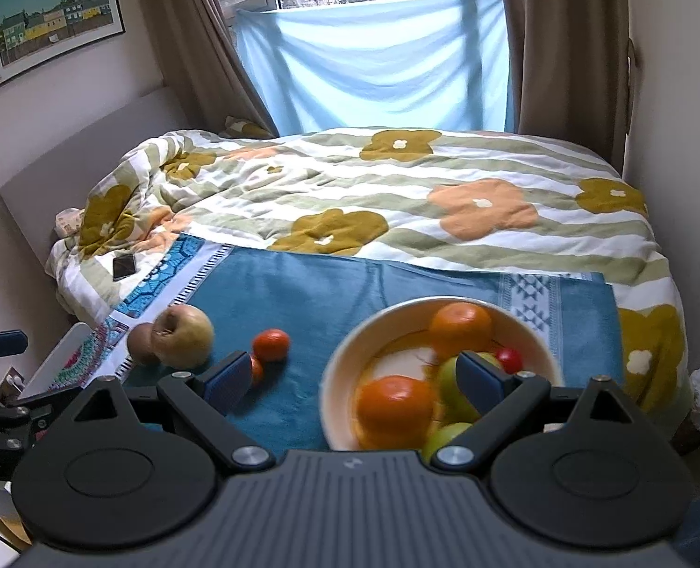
How far back from the lens is pixel (140, 26)? (Unit: cm) Roughly is fine. Leave out the unit.
121
Let me know the depth of pixel (135, 397). (Unit: cm) Roughly is fine. Leave out the unit.
8
Report the depth value at pixel (261, 395). (Unit: cm) Roughly is fine. Leave out the unit.
32
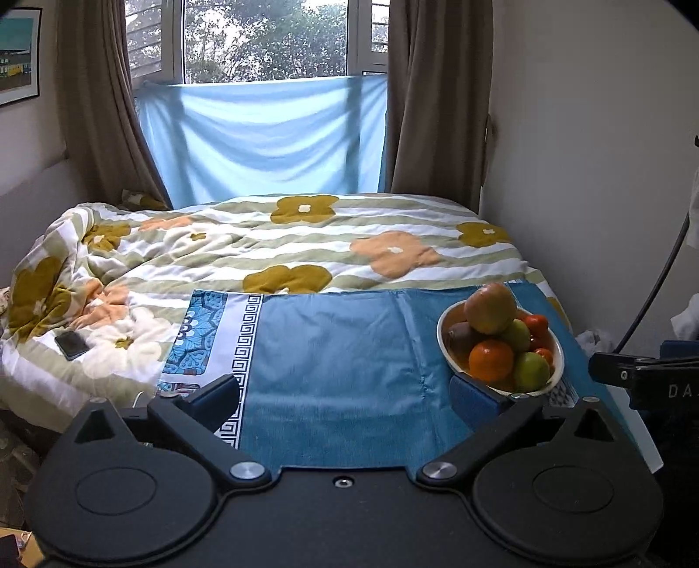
How far back from the lens is pixel (337, 64)? (Unit: cm) Roughly is fine. Leave out the unit.
133
Let me know the depth of pixel (372, 203). (Unit: cm) Roughly is fine. Leave out the unit.
135
Report the depth value at pixel (336, 186). (Unit: cm) Roughly is fine. Leave out the unit.
172
